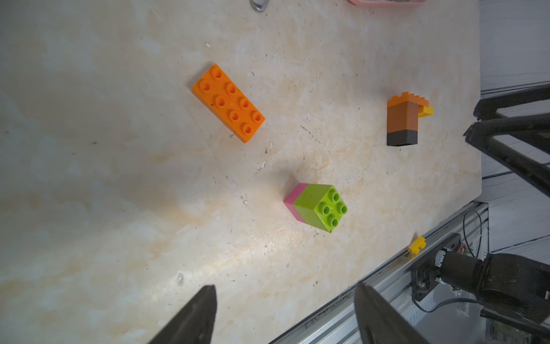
Input: What's the along-axis gap between the gripper tips and the small magenta plastic brick at (289, 202)? Round it. Spell it out.
Output: Twelve centimetres
